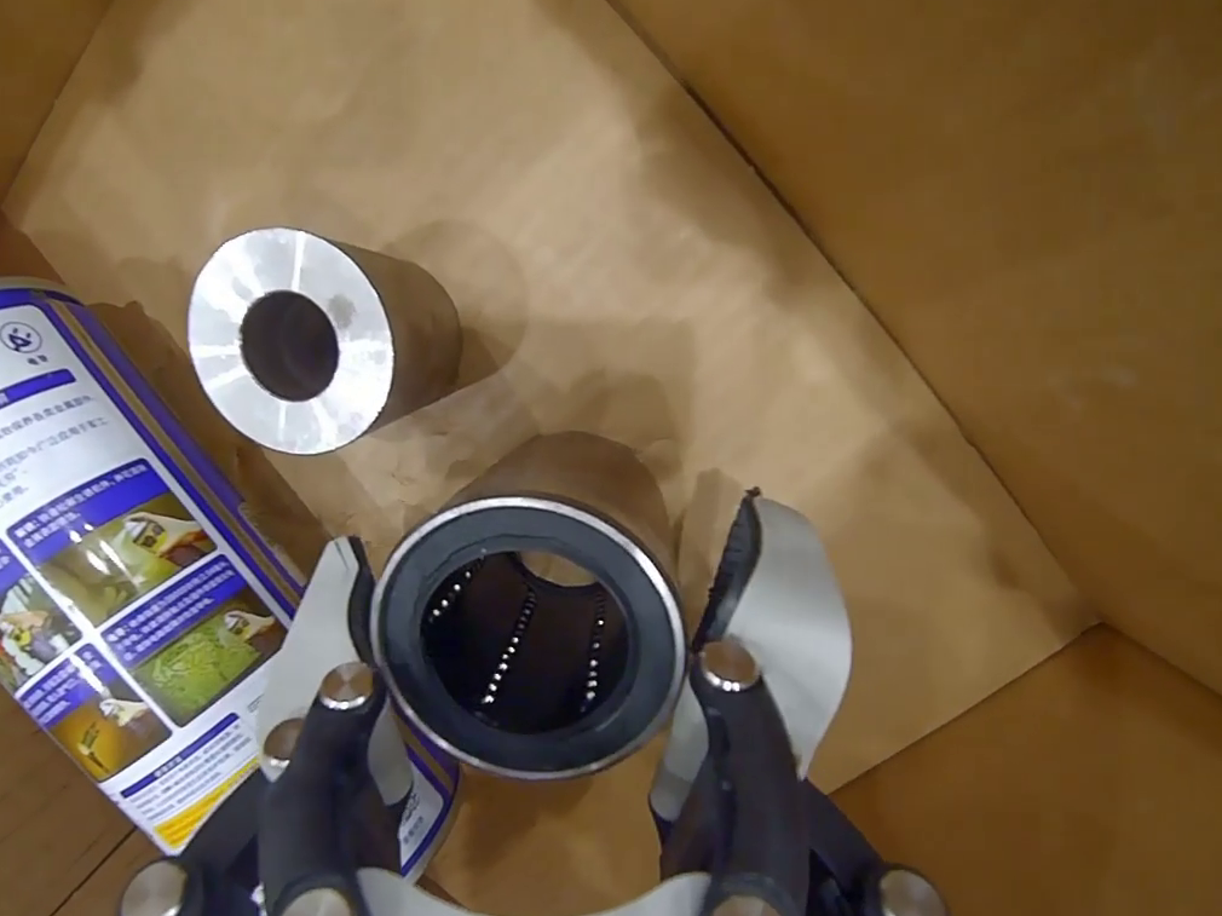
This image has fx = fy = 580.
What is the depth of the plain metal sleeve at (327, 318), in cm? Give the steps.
True size ≈ 3.7 cm
Edges: (290, 453), (348, 244)
Size in the image = √((348 − 290)² + (453 − 244)²) = 217 px
Distance = focal length × true size / size in the image = 580 × 3.7 / 217 = 9.9 cm
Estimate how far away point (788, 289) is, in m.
0.13
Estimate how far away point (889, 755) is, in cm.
17.0
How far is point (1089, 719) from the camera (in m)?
0.13
